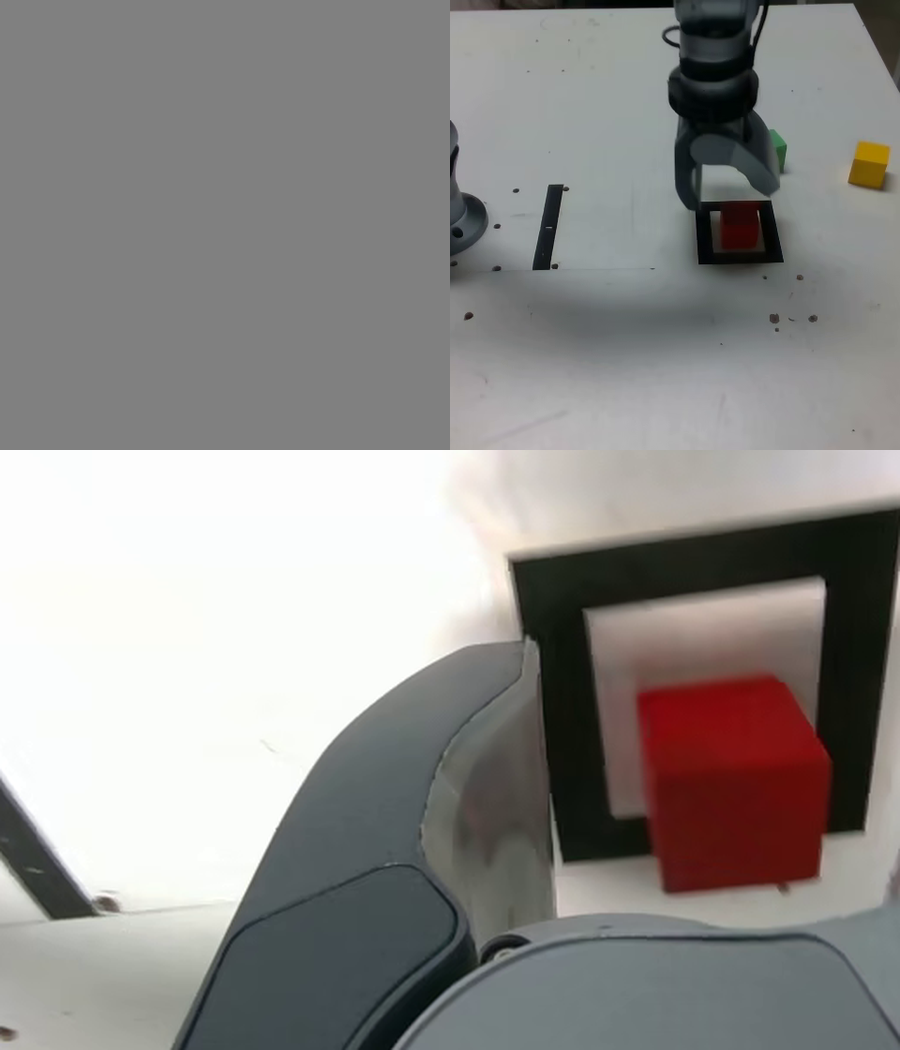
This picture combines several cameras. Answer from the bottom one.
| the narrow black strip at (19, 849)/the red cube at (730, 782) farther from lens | narrow black strip |
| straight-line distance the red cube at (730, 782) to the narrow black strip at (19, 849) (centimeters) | 23.0 |
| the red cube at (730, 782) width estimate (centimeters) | 4.3 |
